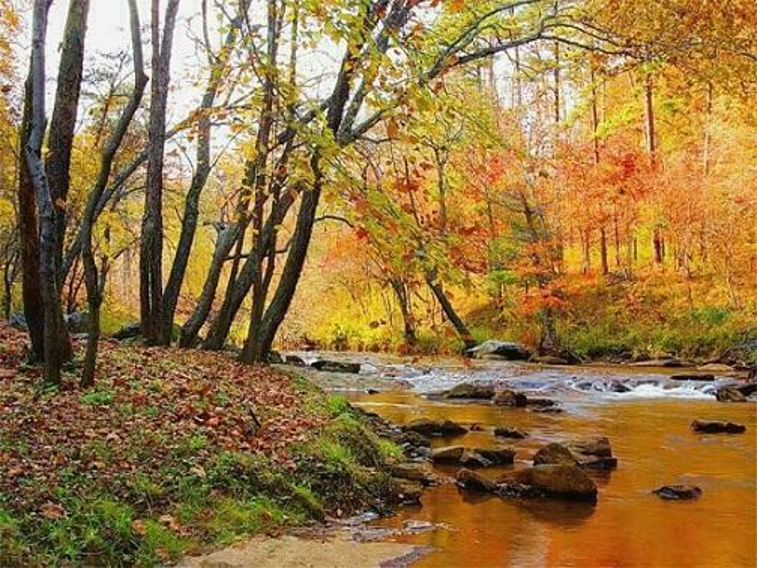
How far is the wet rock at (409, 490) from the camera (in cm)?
835.9
